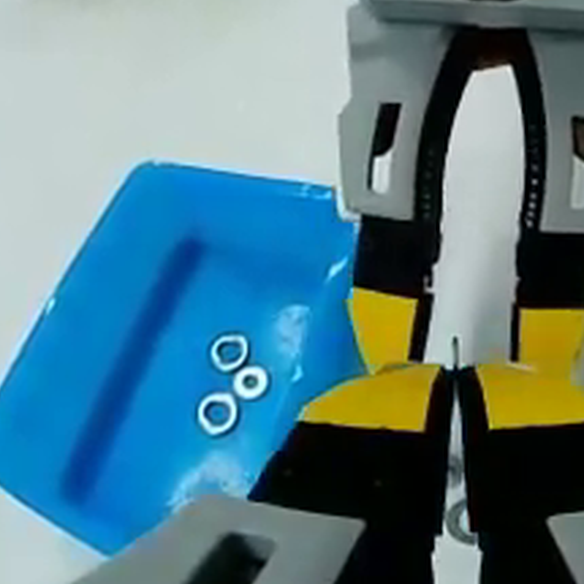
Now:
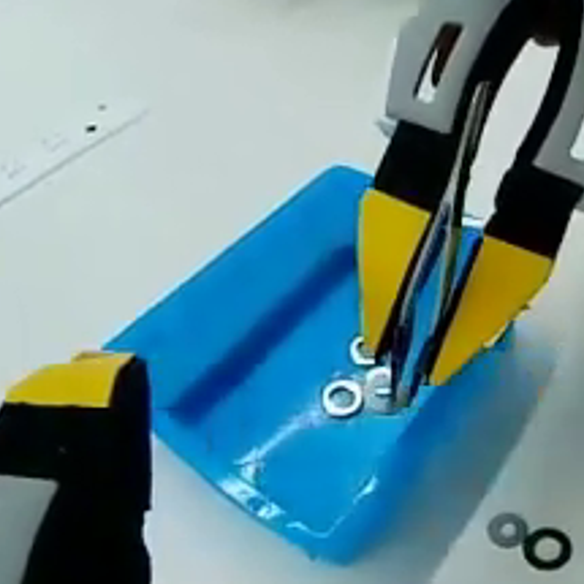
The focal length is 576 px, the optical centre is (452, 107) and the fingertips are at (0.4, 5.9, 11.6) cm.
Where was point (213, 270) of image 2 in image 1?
[50, 318]
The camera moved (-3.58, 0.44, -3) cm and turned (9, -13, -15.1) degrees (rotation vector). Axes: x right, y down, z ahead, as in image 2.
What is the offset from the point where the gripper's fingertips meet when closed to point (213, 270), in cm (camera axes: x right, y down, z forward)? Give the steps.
Same point in image 1: (50, 318)
Lens distortion: too large to triangulate
Depth by eye ~ 22.8 cm
Right of the camera ~ -10.4 cm
Down from the camera ~ 7.1 cm
Offset = (right, down, depth) - fingertips = (-10.4, 7.1, 22.8) - (0.4, 5.9, 11.6) = (-10.8, 1.2, 11.2) cm
Between the fingers? no
